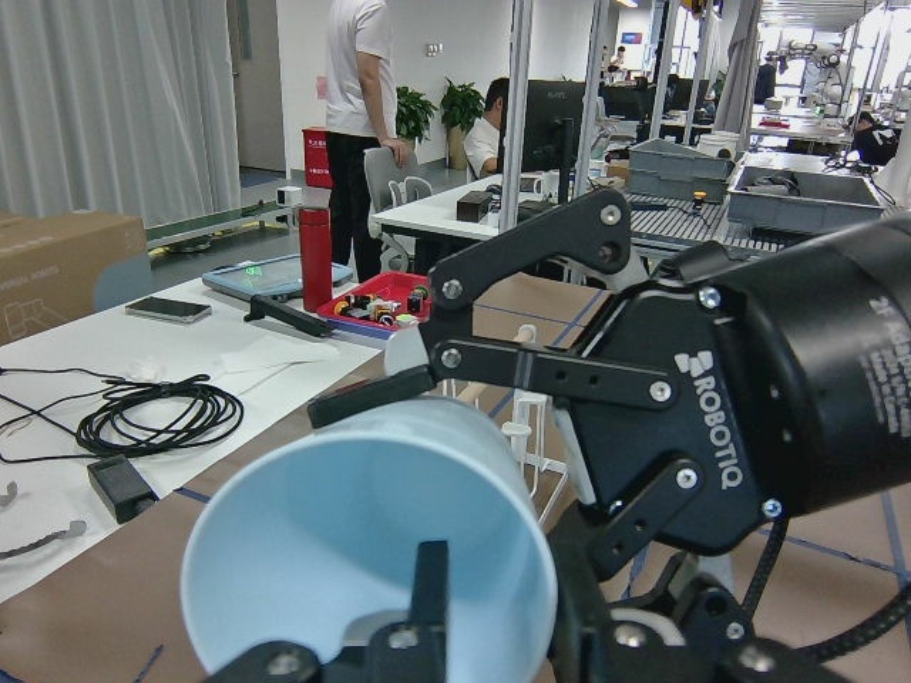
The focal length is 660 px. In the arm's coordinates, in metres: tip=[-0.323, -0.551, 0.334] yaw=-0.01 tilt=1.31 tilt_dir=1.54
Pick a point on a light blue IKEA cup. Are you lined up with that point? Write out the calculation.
Light blue IKEA cup: at (302, 548)
Where the gripper would land if lowered vertically: (507, 614)
Offset right in the picture ≈ -0.056 m
Offset up in the picture ≈ 0.024 m
Picture right, in the arm's axes = (cos(yaw), sin(yaw)) = (cos(-0.01), sin(-0.01)) = (1.000, -0.010)
Picture up, in the arm's axes = (-sin(yaw), cos(yaw)) = (0.010, 1.000)
Move = offset right * picture right + offset up * picture up = -0.056 * (1.000, -0.010) + 0.024 * (0.010, 1.000) = (-0.056, 0.025) m
Target = tip + move = (-0.323, -0.551) + (-0.056, 0.025) = (-0.379, -0.526) m
Length of the move = sqrt((-0.056)^2 + 0.025^2) = 0.061 m
Lined up (within 0.02 m)? 0.061 >= 0.02, so no
